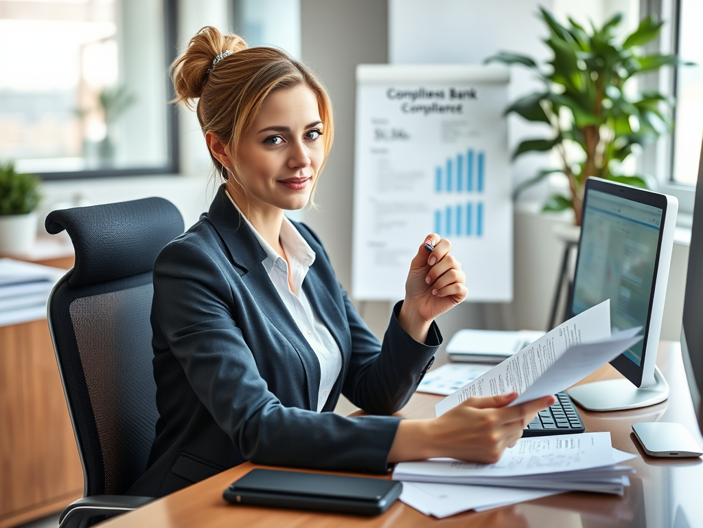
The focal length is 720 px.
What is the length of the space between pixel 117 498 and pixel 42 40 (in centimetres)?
330

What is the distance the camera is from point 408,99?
288 centimetres

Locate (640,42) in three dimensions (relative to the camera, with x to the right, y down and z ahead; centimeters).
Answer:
(97, -74, 241)

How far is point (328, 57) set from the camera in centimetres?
313

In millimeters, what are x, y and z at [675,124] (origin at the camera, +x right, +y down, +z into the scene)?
(1215, -521, 2689)

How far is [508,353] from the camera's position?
5.41 feet

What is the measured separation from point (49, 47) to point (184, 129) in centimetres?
84

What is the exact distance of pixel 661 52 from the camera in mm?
2730

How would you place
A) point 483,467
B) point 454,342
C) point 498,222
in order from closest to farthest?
point 483,467 → point 454,342 → point 498,222

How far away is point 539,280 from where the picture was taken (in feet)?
10.1

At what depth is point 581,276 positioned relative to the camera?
4.99ft

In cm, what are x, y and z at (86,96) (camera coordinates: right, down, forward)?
(-147, -93, 398)

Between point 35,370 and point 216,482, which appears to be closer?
point 216,482

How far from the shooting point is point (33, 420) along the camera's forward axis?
2400mm

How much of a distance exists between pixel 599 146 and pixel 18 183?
2.23 meters

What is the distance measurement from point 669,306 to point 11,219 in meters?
2.36

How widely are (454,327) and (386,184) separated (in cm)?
77

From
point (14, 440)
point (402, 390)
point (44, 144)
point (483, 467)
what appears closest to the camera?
point (483, 467)

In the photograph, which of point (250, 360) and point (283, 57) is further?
point (283, 57)

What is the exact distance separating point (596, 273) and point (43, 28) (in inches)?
134

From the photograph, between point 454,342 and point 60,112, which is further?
point 60,112

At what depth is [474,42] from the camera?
3.07 meters

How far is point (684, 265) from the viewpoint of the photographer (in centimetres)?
211
